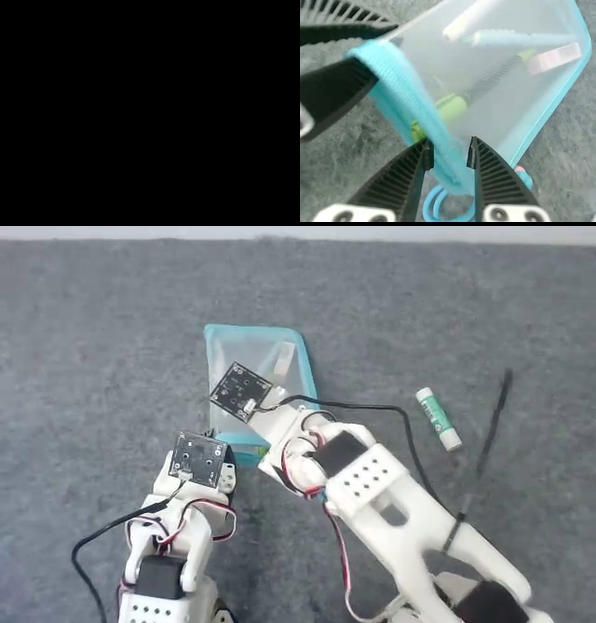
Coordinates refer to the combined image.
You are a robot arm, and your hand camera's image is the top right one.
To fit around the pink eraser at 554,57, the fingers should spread 1.8 cm.
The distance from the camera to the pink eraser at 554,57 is 21.8 cm.
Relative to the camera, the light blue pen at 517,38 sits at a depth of 20.2 cm.
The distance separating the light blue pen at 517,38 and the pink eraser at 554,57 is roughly 4.9 cm.
